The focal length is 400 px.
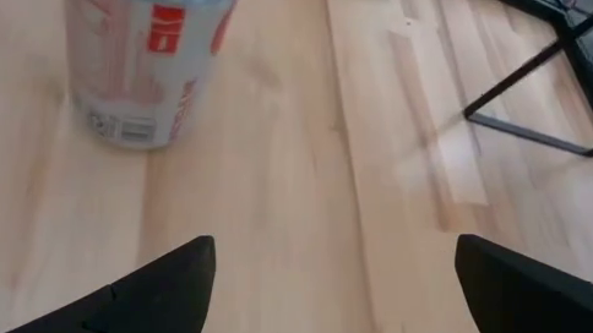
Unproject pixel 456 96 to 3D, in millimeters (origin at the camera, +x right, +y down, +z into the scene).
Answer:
(154, -68, 383)

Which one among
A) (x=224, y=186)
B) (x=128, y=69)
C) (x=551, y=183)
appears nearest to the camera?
(x=128, y=69)

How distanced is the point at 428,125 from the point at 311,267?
17.8 cm

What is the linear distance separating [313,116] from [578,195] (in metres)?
0.307

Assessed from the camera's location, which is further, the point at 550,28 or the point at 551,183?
the point at 550,28

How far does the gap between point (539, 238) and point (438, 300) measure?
0.469ft

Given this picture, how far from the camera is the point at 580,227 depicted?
0.375 meters

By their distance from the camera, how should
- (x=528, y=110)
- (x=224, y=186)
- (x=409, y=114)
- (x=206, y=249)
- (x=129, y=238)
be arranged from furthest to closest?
(x=528, y=110) → (x=409, y=114) → (x=224, y=186) → (x=129, y=238) → (x=206, y=249)

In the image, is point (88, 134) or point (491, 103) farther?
point (491, 103)

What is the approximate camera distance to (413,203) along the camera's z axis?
29.4cm

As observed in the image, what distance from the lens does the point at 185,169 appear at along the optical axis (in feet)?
0.754

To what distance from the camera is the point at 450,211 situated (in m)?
0.308

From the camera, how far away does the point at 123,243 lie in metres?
0.198

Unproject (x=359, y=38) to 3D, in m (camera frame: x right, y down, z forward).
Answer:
(0.056, -0.114, 0.357)

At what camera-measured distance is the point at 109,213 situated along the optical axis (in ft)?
0.661

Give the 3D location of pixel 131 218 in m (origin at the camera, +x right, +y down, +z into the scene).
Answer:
(-0.085, 0.027, 0.205)

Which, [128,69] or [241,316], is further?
[241,316]

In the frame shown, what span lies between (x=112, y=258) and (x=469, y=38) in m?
0.424

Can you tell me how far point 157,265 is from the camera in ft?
0.279

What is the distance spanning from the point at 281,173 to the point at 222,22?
11.6 centimetres

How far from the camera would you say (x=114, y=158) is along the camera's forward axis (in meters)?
0.215

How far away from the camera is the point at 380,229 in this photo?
0.887 feet

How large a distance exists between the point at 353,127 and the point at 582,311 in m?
0.245
